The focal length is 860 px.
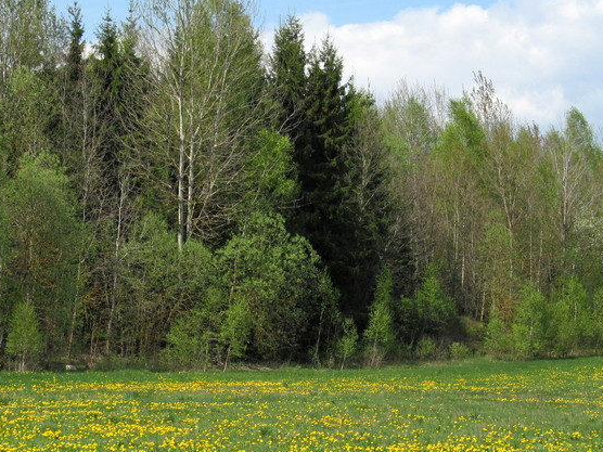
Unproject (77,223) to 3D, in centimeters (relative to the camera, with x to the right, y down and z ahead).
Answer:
(-1174, -14, 4455)

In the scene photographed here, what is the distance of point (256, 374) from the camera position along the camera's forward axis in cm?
4345

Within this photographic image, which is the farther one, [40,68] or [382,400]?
[40,68]

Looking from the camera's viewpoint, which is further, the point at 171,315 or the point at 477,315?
the point at 477,315

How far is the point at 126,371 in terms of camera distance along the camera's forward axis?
41521 millimetres

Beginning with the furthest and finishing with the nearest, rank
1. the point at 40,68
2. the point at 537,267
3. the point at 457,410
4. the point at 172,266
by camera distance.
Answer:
the point at 537,267 > the point at 40,68 > the point at 172,266 > the point at 457,410

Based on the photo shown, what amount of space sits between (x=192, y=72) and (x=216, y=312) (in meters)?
14.0

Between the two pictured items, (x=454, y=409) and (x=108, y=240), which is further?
(x=108, y=240)

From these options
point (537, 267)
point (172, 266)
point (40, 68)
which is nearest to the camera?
point (172, 266)

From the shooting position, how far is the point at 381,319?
53.4 m

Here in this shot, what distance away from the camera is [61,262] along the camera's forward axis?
43.2 metres

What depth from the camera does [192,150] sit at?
163 feet

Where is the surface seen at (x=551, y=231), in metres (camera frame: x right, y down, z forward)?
(20.06, 0.53, 71.72)

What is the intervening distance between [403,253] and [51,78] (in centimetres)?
2705

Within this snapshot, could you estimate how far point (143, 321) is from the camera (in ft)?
154

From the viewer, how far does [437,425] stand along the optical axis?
23.3m

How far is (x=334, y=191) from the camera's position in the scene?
180 feet

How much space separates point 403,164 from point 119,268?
34244 millimetres

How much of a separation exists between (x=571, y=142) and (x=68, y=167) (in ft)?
167

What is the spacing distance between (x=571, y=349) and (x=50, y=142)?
39376mm

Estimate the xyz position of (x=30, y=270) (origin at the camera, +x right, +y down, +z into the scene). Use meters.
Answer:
(-13.67, 2.21, 42.60)

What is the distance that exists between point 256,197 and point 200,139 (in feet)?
15.5

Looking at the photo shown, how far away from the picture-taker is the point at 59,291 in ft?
141
